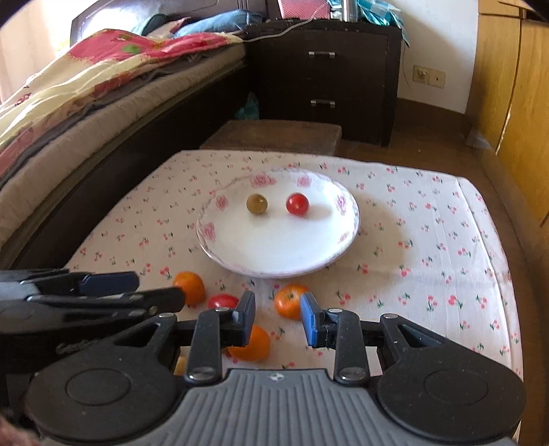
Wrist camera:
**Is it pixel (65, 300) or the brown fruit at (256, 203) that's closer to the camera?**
Pixel (65, 300), it seems.

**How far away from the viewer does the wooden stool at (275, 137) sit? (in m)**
Maybe 0.501 meters.

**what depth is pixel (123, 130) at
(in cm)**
Approximately 40.9 centimeters.

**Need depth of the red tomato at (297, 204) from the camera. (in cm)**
It's roughly 30.7 centimeters from the lens.

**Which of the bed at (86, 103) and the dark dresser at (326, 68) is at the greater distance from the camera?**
The dark dresser is the farther one.

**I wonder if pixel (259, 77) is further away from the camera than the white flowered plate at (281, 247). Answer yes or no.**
Yes

